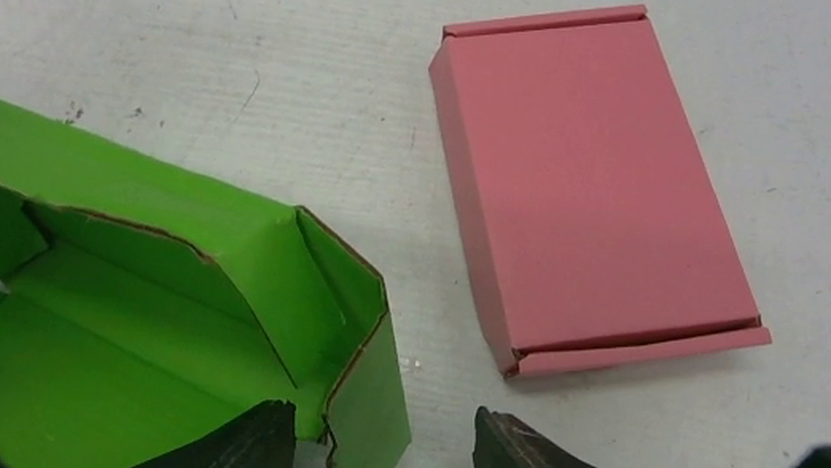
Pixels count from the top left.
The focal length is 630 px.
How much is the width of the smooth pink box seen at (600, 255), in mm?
84 mm
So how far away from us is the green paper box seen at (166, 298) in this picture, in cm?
20.5 cm
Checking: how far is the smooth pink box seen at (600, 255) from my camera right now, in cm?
19.8 cm
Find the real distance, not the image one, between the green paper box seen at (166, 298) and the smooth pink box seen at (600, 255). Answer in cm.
14.1 cm
